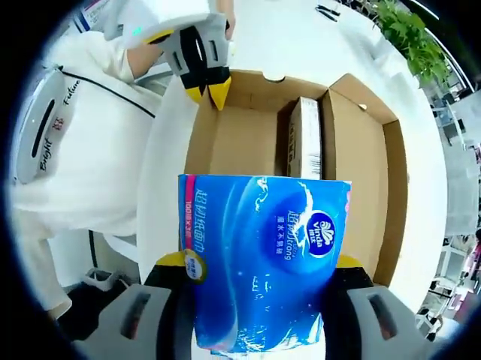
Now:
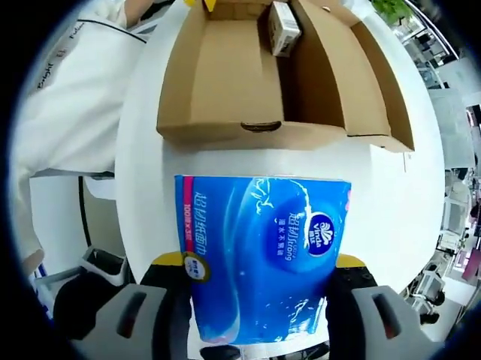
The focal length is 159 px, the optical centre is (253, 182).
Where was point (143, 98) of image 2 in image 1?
[155, 213]
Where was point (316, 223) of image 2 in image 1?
moved
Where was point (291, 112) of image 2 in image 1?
hidden
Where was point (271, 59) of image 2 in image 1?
hidden
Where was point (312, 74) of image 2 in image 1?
hidden
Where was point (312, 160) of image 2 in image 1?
hidden
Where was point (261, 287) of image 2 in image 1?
moved
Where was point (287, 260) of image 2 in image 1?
moved
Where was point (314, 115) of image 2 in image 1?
hidden
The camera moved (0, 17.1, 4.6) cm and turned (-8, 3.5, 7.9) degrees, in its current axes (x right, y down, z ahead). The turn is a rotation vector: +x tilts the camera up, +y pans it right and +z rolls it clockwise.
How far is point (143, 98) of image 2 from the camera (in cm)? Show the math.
Same point in image 1: (155, 213)
Lens distortion: too large to triangulate
Estimated depth ≈ 17.3 cm
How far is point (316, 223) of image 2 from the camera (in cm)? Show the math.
Same point in image 1: it moved, so can't triangulate
Estimated depth ≈ 6.8 cm
